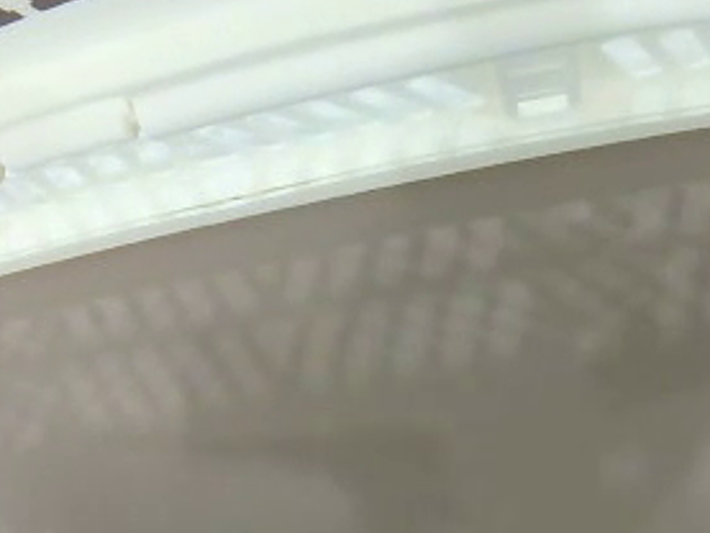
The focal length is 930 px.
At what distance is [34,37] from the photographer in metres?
0.121

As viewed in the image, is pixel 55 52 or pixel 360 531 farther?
pixel 360 531

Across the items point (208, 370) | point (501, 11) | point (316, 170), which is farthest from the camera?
point (208, 370)

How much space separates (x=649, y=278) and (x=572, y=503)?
0.055 meters

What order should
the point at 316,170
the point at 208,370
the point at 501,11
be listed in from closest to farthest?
the point at 501,11
the point at 316,170
the point at 208,370

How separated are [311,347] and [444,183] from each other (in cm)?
5.0

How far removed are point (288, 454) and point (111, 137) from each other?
106 millimetres

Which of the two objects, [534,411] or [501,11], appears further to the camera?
[534,411]

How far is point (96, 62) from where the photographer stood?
13.1cm

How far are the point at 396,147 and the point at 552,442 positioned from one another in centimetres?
7.6

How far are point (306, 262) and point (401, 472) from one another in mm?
55

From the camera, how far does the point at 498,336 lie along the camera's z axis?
0.212 metres

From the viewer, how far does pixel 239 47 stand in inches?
5.09

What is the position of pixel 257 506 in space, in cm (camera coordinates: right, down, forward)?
(-2.4, 5.8, 22.2)

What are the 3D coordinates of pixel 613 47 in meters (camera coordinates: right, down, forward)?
(0.045, -0.039, 0.157)

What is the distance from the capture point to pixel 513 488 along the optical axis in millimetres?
208

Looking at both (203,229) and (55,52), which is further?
(203,229)

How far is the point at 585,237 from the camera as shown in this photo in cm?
20.9

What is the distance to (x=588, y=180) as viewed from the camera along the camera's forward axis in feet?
0.691

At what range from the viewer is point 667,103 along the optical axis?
19.1 cm

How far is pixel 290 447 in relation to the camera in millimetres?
222

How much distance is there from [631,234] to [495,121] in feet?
0.139

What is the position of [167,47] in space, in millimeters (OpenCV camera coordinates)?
(-27, -32, 130)
